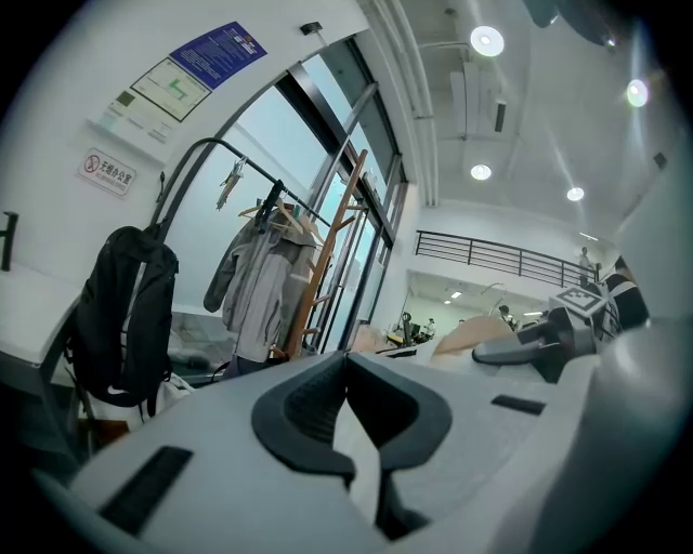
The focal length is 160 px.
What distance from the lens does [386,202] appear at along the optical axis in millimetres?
3102

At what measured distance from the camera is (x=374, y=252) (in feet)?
9.341

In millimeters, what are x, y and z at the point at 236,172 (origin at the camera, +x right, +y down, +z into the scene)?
(-458, -435, 553)

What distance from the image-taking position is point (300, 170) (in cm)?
130.7

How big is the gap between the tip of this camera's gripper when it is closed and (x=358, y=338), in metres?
2.701

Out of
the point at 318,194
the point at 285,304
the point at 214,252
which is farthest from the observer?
the point at 318,194

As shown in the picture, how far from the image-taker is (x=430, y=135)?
2.577m

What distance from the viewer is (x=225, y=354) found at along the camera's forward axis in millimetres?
1153

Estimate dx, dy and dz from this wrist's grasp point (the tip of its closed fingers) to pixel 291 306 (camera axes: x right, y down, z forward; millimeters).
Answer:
(-255, 97, 628)

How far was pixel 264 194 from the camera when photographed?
104.4 centimetres

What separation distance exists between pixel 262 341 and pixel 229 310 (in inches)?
9.75

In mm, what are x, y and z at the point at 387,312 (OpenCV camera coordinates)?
(932, 825, 3480)

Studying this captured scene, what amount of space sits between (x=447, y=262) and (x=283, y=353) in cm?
464.8

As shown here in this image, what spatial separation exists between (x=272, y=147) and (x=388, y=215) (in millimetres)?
2816

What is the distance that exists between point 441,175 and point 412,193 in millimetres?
1350

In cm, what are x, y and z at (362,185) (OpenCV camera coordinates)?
(23.8, -121.1, 205.0)

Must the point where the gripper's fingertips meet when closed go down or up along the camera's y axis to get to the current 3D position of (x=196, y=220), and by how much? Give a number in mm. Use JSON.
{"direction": "up", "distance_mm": 366}

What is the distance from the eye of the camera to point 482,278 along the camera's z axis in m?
3.541

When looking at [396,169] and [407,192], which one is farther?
[407,192]

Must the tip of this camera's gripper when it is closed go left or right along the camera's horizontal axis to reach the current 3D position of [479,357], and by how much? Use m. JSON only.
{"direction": "right", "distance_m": 0.154}

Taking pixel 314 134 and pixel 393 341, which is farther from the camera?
pixel 393 341

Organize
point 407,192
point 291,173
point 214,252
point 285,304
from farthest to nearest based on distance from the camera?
point 407,192
point 291,173
point 214,252
point 285,304

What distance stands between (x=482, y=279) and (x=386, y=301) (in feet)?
8.916

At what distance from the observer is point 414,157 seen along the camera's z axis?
10.108ft

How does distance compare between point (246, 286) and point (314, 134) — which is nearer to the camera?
point (246, 286)

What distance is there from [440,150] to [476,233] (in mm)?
2484

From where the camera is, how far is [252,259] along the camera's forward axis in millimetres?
793
